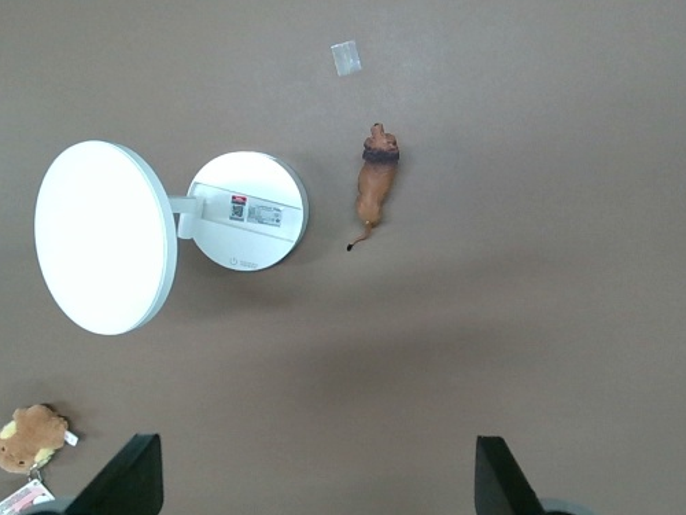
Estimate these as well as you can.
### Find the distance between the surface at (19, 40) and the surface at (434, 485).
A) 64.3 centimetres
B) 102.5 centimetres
A) 64.3 centimetres

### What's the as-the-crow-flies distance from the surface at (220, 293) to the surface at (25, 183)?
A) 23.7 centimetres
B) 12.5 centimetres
A) 23.7 centimetres

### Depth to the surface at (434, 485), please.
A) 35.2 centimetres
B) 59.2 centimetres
B) 59.2 centimetres

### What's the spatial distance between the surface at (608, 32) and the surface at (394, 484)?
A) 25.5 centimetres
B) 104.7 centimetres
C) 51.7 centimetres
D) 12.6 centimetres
C) 51.7 centimetres

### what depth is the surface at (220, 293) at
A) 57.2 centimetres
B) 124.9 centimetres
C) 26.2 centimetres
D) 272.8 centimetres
A) 57.2 centimetres

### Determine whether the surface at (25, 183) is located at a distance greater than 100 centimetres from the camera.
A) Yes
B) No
B) No

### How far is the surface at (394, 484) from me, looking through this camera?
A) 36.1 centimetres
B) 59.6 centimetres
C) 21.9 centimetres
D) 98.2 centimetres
B) 59.6 centimetres

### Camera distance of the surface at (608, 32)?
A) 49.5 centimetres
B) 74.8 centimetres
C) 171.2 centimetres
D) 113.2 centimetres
A) 49.5 centimetres

